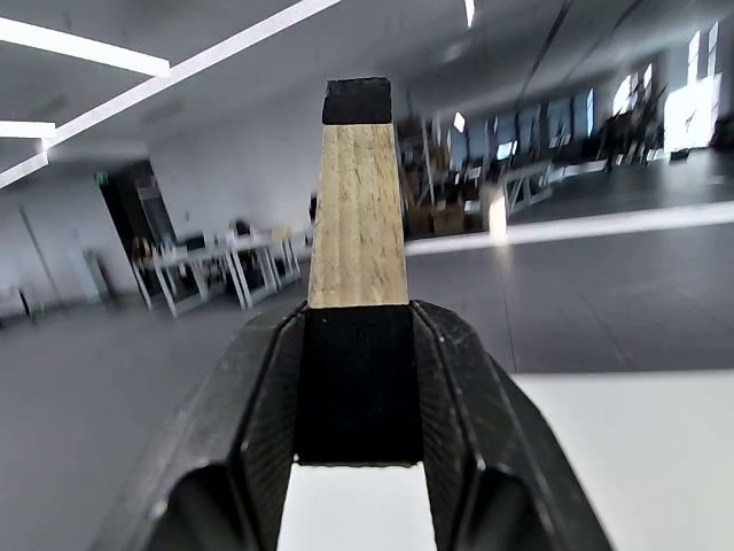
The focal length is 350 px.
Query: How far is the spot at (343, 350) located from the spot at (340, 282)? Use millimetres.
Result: approx. 20 millimetres
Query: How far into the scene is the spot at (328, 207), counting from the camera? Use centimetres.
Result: approx. 12 centimetres
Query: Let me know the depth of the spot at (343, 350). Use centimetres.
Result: approx. 9 centimetres
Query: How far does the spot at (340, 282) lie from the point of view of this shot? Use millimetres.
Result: approx. 100 millimetres
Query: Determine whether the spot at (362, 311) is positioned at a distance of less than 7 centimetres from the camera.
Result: no
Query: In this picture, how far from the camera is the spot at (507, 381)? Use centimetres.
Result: approx. 6 centimetres
